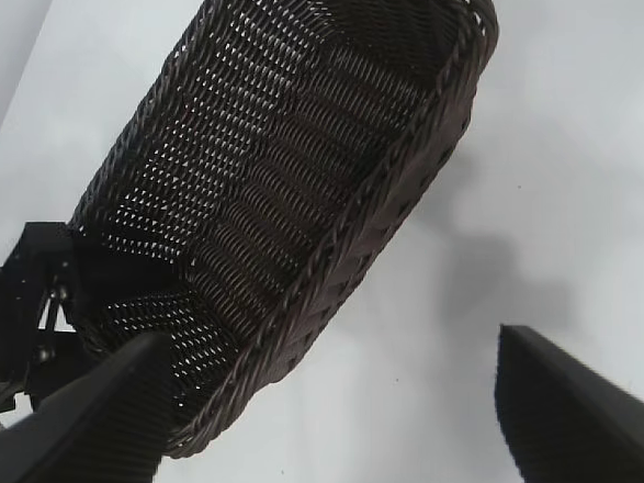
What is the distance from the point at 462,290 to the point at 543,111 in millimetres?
99

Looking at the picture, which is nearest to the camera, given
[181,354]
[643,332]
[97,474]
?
[97,474]

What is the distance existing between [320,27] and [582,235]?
8.22 inches

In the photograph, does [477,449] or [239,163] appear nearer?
[477,449]

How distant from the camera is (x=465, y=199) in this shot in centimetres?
29.6

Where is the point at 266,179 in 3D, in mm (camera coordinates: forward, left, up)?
(371, 37, 41)

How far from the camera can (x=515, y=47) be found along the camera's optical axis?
301 millimetres

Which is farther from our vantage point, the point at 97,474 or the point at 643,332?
the point at 643,332

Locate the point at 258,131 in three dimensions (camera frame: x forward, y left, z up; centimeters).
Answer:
(37.7, 4.3, 7.4)

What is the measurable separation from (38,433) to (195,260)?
30.7 centimetres

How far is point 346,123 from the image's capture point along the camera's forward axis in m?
0.35

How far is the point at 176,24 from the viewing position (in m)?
0.46

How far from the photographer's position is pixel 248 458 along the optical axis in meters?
0.33

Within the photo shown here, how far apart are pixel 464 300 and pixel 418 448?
75 mm

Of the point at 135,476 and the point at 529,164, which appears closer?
the point at 135,476

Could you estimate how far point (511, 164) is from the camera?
11.31 inches

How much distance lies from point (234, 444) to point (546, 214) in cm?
21.3

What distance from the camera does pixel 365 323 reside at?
0.31m

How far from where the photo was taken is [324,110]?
0.36 metres

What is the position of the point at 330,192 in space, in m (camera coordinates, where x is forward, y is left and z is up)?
(0.343, -0.005, 0.030)

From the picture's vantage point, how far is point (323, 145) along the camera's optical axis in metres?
0.35

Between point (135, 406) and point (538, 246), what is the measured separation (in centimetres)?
22.0

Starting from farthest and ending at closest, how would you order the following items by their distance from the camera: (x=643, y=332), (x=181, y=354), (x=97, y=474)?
(x=181, y=354) → (x=643, y=332) → (x=97, y=474)
